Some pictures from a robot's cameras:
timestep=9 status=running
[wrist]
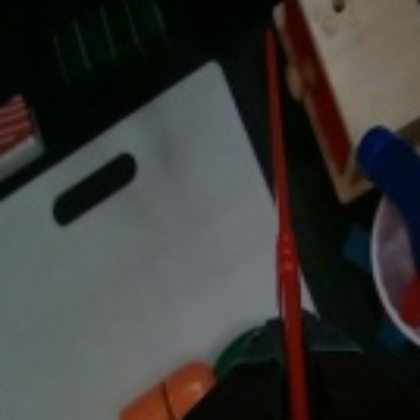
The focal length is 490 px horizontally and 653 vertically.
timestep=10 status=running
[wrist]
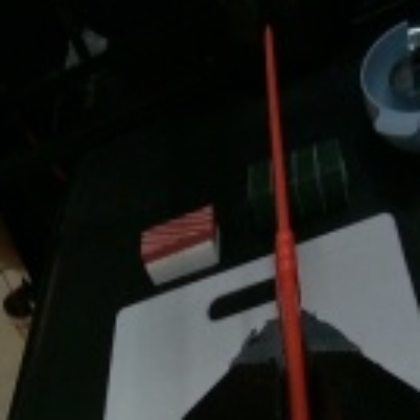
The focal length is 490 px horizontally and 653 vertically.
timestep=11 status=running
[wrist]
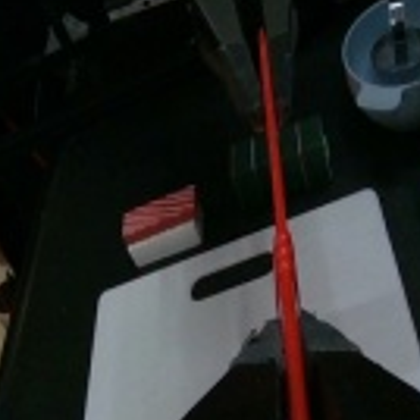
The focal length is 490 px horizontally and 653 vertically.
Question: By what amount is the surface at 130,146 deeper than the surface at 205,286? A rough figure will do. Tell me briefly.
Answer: 219 millimeters behind.

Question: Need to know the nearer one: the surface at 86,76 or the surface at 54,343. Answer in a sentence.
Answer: The surface at 54,343 is nearer the lens.

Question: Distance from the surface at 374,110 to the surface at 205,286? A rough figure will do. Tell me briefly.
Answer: Roughly 202 millimeters in a straight line.

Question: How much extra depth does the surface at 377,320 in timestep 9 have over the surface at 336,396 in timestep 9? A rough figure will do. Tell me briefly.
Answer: 303 millimeters behind.

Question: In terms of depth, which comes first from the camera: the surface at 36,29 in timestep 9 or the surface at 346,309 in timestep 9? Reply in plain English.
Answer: The surface at 346,309 in timestep 9, by the look of it.

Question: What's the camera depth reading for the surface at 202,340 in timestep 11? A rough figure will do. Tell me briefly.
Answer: Looks like 439 millimeters.

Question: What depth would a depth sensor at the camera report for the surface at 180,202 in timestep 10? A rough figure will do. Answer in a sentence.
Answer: The surface at 180,202 in timestep 10 sits about 614 millimeters away.

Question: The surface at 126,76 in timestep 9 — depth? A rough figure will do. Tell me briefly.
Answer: Roughly 483 millimeters.

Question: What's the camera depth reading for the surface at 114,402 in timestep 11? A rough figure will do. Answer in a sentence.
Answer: The depth is 438 millimeters.

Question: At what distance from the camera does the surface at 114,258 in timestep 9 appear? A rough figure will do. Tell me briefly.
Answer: Somewhere near 454 millimeters.

